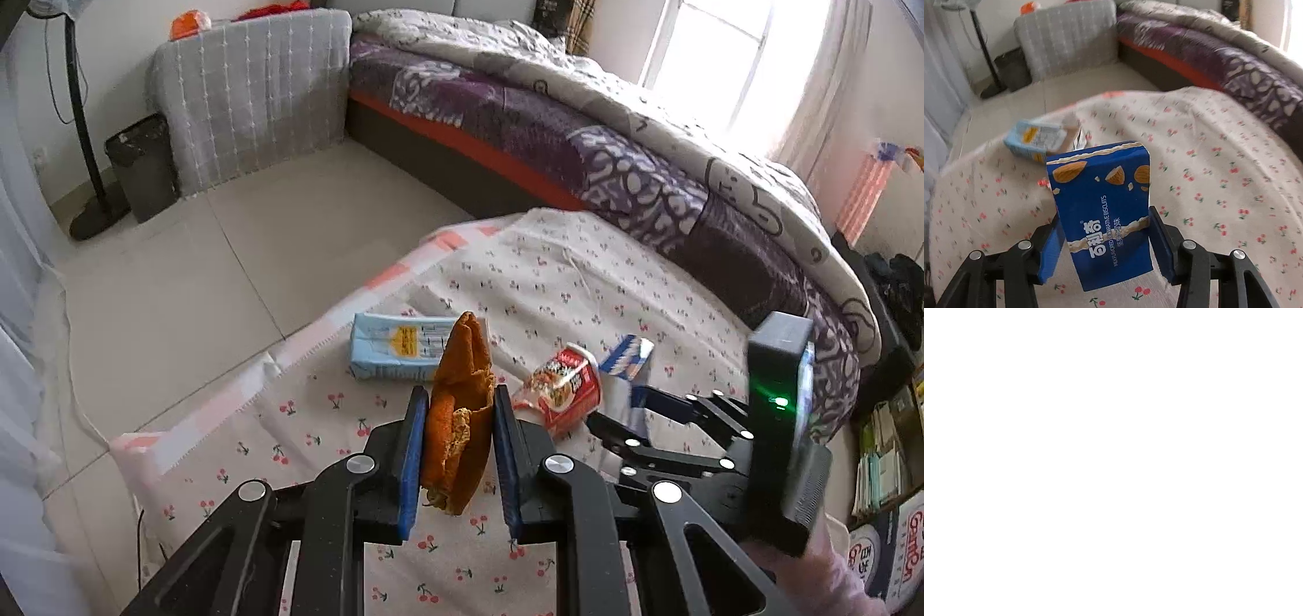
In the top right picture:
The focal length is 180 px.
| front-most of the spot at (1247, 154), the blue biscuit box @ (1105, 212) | The blue biscuit box @ (1105, 212). |
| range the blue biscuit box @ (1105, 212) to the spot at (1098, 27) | 48.3 inches. |
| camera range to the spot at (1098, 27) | 37.3 inches. |
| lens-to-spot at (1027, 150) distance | 8.6 inches. |
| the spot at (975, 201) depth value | 7.7 inches. |
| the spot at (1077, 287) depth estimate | 5.2 inches. |
